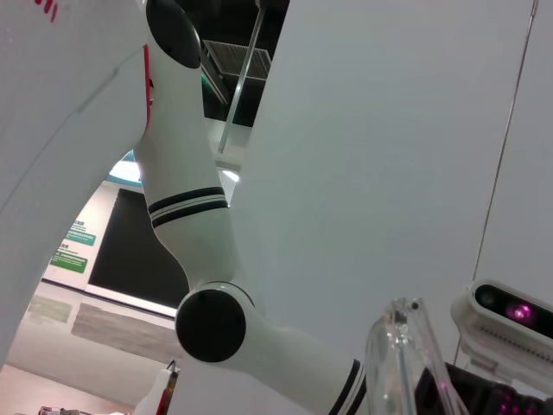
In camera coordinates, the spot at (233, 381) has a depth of 723 mm.
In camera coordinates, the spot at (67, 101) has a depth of 292 mm.
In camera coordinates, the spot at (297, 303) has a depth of 730 mm.
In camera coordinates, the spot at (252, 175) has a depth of 780 mm.
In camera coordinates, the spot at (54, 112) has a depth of 283 mm.
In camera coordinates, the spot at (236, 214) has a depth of 769 mm.
